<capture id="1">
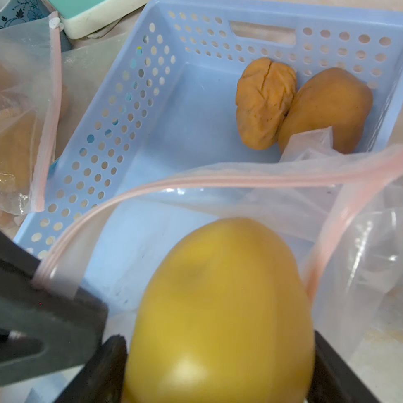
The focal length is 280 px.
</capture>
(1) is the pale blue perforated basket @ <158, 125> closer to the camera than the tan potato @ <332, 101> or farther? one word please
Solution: Farther
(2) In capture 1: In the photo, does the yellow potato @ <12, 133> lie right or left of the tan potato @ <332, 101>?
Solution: Left
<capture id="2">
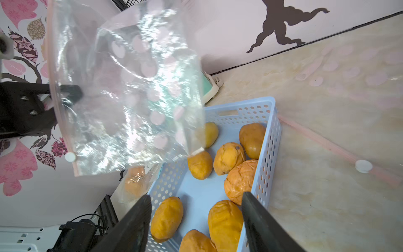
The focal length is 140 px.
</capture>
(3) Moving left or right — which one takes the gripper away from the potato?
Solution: Right
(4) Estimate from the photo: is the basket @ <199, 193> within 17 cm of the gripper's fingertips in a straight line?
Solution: No
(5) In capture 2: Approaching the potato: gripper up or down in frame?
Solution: Down
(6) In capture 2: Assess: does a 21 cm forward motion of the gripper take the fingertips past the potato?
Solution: Yes
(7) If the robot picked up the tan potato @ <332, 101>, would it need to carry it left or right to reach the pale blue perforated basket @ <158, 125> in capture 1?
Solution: Left
